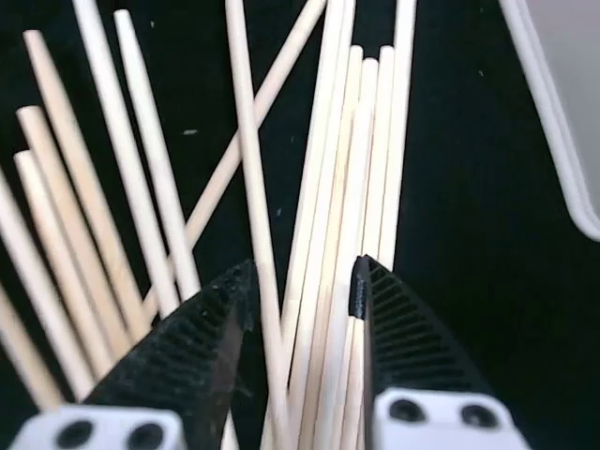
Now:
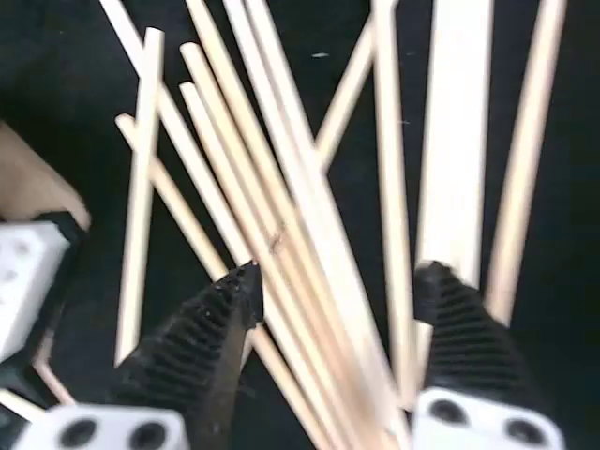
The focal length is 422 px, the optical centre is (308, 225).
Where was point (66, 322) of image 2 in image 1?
out of view
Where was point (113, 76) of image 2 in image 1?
out of view
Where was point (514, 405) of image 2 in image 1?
on the gripper
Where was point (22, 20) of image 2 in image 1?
out of view
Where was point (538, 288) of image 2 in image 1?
hidden
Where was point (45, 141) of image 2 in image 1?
out of view
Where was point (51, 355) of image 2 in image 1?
out of view
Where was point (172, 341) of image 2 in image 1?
on the gripper
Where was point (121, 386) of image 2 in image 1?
on the gripper
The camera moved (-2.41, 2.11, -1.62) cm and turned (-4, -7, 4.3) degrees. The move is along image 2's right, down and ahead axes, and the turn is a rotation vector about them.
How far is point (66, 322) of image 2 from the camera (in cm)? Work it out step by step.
Match in image 1: out of view, so can't triangulate
Depth by eye ~ 16.4 cm
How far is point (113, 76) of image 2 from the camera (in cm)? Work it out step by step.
Match in image 1: out of view, so can't triangulate
Depth by eye ~ 15.1 cm
